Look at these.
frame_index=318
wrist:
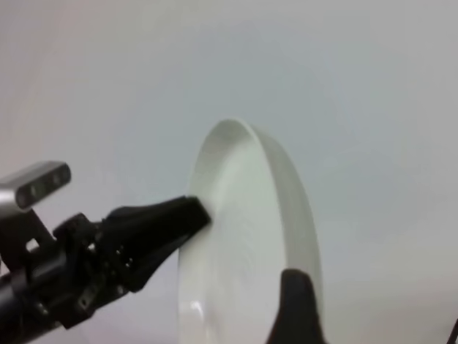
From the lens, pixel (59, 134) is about 0.873 m away.
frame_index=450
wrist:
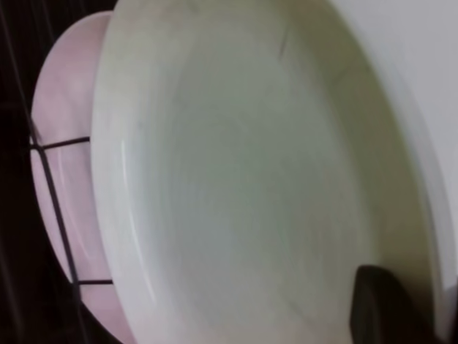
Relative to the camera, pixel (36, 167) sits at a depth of 0.290 m.
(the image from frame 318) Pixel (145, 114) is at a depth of 0.748 m.
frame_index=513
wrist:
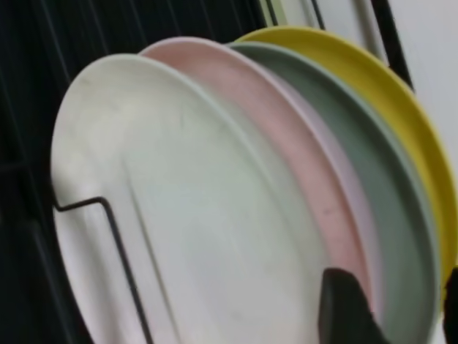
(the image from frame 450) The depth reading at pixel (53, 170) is 0.293 m.
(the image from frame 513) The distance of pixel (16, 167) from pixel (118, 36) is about 0.116 m.
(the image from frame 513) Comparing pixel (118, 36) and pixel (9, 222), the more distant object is pixel (118, 36).
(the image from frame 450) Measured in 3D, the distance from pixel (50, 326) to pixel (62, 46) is 0.180 m.
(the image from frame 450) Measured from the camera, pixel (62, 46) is 0.259 m away.
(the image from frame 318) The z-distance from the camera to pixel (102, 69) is 0.763 m.
